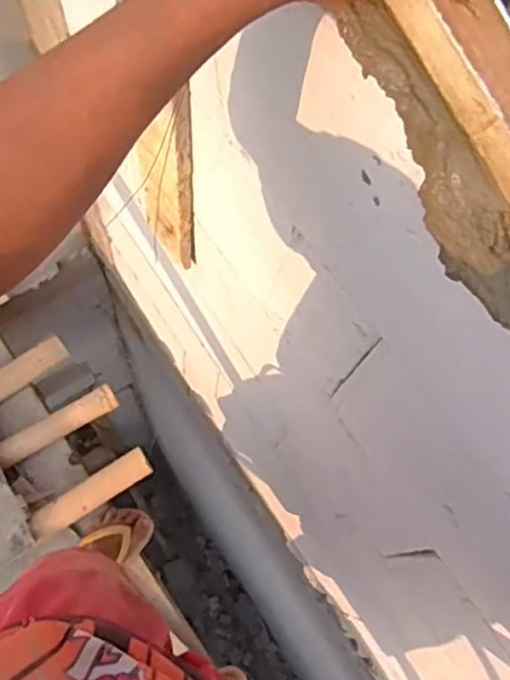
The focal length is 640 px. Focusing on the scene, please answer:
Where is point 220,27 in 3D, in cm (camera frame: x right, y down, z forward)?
(-1.5, -13.5, 27.1)

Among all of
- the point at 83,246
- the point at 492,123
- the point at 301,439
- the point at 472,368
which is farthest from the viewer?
the point at 83,246

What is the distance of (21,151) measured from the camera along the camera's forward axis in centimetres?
26.3

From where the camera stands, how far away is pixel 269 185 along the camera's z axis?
20.73 inches

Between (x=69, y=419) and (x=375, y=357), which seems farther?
(x=69, y=419)

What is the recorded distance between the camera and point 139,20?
0.263m

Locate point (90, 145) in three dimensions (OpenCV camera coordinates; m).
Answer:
(-0.072, -0.085, 0.275)

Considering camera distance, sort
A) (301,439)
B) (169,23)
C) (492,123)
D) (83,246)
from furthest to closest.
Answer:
(83,246) → (301,439) → (492,123) → (169,23)

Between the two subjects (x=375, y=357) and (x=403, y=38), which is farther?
(x=375, y=357)

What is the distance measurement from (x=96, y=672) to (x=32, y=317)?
145.9 cm

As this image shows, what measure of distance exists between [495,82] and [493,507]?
1.086 feet

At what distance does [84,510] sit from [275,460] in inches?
18.23

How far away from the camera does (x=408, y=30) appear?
0.995 feet

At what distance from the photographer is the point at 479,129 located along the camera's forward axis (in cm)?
30.1

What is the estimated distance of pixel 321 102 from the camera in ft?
1.265

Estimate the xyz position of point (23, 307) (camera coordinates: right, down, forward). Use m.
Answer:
(-0.614, -0.086, 1.689)

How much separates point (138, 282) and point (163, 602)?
0.652 meters

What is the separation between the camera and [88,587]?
652mm

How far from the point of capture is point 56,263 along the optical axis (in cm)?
152.8

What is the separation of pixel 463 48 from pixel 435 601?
2.034 feet

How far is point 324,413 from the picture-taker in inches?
27.89

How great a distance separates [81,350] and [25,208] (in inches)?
76.85
